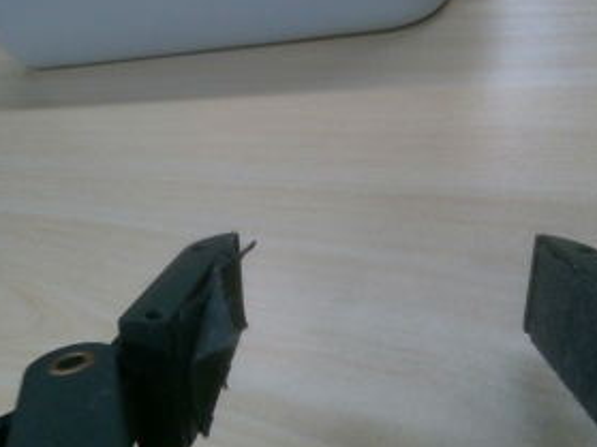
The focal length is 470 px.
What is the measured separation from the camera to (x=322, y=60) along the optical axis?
227mm

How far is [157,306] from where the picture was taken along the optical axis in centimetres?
7.1

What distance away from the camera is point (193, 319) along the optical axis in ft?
0.248

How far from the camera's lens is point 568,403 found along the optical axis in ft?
0.364

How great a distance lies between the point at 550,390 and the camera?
0.374 feet

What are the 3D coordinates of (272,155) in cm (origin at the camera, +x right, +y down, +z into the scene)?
(-1.0, -2.9, 20.1)

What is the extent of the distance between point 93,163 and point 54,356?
7.62 inches

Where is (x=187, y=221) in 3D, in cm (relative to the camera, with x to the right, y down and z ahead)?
(-4.5, -0.1, 19.6)

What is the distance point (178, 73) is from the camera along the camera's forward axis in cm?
26.4

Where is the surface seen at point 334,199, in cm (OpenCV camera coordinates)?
(1.4, -0.9, 17.5)

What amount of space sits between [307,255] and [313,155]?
0.158 feet

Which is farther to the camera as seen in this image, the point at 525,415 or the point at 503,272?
the point at 503,272

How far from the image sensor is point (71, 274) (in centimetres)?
20.2

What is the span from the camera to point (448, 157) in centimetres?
16.8

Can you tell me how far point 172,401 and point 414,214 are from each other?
111 millimetres

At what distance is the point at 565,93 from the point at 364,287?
0.346ft

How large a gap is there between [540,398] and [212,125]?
0.179m

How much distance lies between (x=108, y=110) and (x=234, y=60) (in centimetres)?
7.7

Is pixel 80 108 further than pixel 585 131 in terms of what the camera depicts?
Yes

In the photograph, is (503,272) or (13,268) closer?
(503,272)

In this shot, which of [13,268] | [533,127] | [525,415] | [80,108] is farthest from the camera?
[80,108]

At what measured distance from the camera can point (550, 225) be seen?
13.9cm

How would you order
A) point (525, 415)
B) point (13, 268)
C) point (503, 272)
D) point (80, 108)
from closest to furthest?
point (525, 415) < point (503, 272) < point (13, 268) < point (80, 108)
